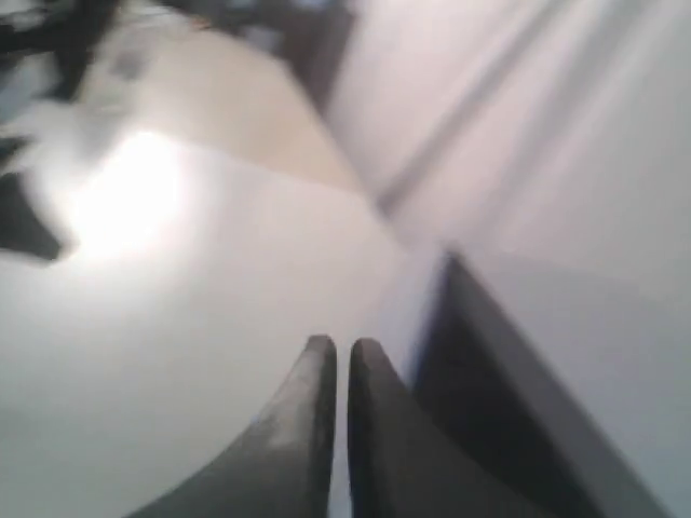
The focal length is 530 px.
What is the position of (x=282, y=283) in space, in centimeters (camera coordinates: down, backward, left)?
(6.9, -77.7, 9.1)

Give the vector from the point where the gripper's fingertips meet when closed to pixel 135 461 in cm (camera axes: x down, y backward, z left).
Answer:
(15.7, -33.2, 17.5)

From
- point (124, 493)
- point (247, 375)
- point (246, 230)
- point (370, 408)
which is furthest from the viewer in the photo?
point (246, 230)

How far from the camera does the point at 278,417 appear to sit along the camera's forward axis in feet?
0.270

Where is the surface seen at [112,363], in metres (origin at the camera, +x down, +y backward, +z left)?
(0.125, -0.531, 0.229)

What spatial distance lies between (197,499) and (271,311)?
65.5 cm

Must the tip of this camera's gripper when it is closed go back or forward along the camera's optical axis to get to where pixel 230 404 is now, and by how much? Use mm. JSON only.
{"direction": "forward", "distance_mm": 423}

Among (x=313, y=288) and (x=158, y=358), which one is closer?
(x=158, y=358)

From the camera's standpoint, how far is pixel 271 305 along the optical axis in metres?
0.718

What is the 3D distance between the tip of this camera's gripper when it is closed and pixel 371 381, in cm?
2.6

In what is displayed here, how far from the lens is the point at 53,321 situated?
547 mm

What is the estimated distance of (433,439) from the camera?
0.255ft

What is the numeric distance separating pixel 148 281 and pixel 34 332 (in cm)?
15.8

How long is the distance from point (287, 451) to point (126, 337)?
54.9 cm

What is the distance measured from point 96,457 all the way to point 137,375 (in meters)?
0.099

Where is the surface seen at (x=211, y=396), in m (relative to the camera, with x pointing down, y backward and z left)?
(0.162, -0.541, 0.135)

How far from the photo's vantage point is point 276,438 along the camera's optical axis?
7.6 cm

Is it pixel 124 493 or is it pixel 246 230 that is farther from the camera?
pixel 246 230

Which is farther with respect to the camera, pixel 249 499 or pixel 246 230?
pixel 246 230

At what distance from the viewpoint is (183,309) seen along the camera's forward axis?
64.2 centimetres

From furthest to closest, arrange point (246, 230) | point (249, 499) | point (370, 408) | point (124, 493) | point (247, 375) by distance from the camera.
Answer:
point (246, 230)
point (247, 375)
point (124, 493)
point (370, 408)
point (249, 499)

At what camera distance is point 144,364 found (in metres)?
0.545

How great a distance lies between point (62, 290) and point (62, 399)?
0.515ft

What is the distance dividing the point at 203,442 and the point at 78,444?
0.104 meters

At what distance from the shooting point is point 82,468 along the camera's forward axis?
42.9cm

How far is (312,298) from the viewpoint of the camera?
30.48 inches
